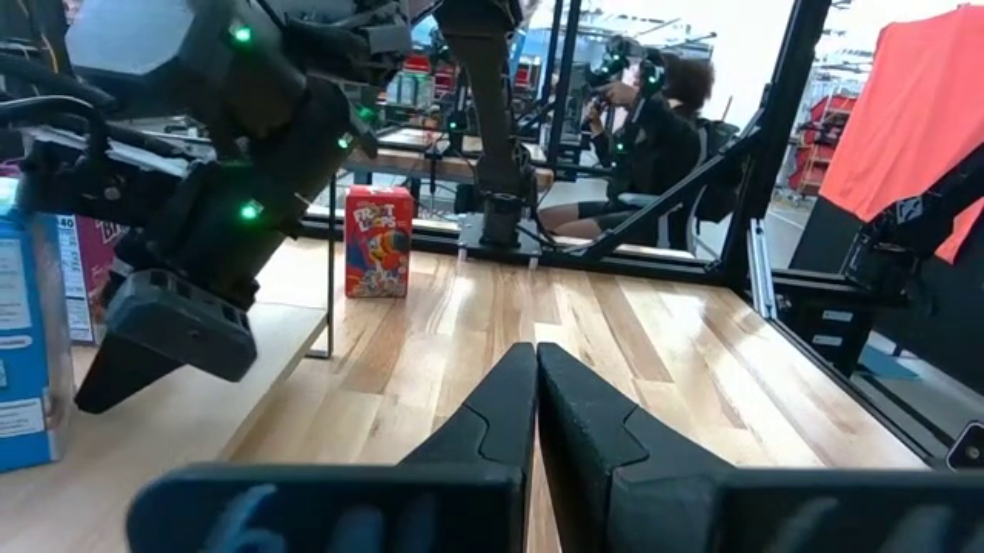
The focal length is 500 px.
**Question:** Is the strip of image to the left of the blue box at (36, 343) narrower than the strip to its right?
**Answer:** Yes.

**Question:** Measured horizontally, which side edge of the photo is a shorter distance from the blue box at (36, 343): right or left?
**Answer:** Left.

